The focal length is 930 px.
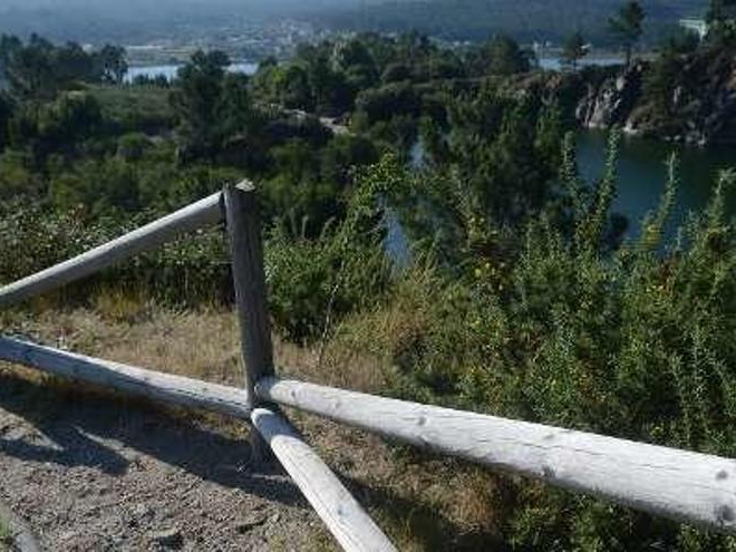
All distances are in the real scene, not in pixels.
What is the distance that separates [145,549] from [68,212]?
4395 mm

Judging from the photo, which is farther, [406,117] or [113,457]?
[406,117]

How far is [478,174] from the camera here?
1671cm

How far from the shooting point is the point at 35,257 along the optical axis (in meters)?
6.03

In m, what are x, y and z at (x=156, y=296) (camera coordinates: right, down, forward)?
(-1.30, 0.12, 5.77)

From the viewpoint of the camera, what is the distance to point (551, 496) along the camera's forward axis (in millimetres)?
2953

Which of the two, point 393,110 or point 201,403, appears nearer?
point 201,403

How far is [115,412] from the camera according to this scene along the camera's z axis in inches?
169

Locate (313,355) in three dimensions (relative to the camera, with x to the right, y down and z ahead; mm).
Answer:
(-271, 398, 4667)

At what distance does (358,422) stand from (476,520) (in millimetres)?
658

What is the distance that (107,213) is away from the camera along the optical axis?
7846 millimetres

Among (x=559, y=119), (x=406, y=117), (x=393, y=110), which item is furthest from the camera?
(x=393, y=110)

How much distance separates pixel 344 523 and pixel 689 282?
141cm

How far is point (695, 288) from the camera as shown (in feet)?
10.0

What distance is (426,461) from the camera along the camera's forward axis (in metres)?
3.59

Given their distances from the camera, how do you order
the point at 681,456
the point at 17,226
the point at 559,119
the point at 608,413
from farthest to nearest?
1. the point at 559,119
2. the point at 17,226
3. the point at 608,413
4. the point at 681,456

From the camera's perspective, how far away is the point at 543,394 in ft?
10.0

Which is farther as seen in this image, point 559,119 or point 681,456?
point 559,119

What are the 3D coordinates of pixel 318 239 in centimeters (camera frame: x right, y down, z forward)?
(-32, -24, 601)

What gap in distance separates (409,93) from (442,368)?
2802 inches

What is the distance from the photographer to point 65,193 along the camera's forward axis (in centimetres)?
4212

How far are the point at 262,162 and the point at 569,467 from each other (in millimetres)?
55235

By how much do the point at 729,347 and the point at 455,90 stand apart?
26357mm
